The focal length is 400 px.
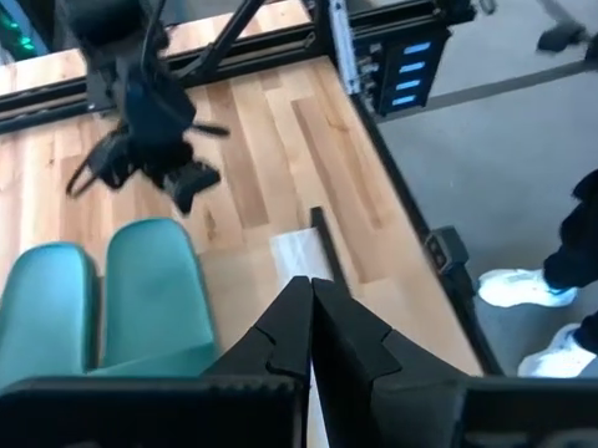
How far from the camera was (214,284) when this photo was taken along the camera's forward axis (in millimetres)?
365

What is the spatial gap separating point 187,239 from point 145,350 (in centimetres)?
9.8

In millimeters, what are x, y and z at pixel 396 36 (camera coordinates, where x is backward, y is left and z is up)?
(-724, -173, 332)

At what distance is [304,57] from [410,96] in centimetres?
25.8

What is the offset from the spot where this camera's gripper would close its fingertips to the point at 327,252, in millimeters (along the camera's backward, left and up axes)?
(-251, -20, -5)

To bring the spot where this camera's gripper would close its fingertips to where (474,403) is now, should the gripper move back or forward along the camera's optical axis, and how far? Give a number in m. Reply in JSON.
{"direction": "back", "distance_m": 0.074}

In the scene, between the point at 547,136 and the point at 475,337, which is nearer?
the point at 475,337

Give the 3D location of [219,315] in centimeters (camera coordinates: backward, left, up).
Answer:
(-35.3, 7.0, -8.1)

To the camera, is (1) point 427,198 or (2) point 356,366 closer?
(2) point 356,366

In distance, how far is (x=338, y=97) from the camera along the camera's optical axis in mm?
669

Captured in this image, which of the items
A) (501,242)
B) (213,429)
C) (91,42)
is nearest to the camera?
(213,429)

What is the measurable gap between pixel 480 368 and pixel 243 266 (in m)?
0.30

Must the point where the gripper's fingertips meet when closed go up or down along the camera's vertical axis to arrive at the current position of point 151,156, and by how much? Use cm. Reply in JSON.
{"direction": "up", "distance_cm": 9.3}

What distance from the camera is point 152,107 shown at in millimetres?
380

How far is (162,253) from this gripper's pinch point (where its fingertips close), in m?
0.27

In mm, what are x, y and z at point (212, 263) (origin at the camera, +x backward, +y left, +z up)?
(-374, 81, -37)

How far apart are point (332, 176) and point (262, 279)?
0.27m

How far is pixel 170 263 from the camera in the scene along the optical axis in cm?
34.4

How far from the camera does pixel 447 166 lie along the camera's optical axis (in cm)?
161.2

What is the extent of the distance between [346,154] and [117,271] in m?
0.38

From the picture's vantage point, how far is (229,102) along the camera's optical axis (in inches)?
26.59

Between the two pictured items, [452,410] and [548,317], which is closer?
[452,410]

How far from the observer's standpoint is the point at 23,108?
0.69 m

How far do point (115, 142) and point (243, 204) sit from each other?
208 millimetres

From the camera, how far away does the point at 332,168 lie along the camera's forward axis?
60.1 cm

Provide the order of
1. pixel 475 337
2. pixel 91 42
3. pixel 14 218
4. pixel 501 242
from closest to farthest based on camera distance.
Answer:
pixel 91 42 → pixel 475 337 → pixel 14 218 → pixel 501 242

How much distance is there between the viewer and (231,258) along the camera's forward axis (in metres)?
0.38
